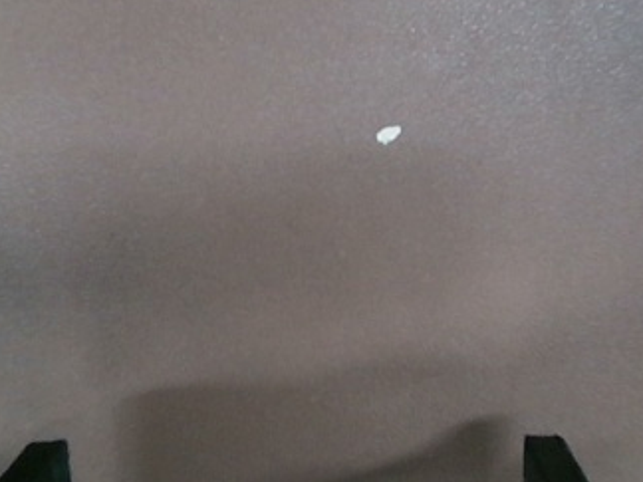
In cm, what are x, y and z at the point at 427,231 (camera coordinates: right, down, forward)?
(2.2, -0.2, 15.9)

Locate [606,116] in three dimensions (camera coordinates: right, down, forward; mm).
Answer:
(59, -26, 155)

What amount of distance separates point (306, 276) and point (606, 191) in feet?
0.212

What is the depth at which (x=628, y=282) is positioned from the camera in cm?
16.0

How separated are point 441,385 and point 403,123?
0.182 ft

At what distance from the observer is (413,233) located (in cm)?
15.9

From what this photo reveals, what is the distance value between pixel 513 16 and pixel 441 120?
0.026 meters

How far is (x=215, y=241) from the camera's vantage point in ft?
0.528

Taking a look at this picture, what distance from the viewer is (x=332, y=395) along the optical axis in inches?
6.50

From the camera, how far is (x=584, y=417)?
164 mm

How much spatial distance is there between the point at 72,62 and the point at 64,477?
8.1 cm

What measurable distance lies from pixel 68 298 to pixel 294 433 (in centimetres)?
5.5

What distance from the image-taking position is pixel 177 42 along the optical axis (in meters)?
0.155

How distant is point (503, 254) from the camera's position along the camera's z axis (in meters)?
0.160

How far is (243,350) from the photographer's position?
164mm

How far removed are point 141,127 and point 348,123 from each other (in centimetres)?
4.2

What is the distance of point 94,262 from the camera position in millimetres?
162

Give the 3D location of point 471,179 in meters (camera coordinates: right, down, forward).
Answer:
(0.031, -0.013, 0.157)
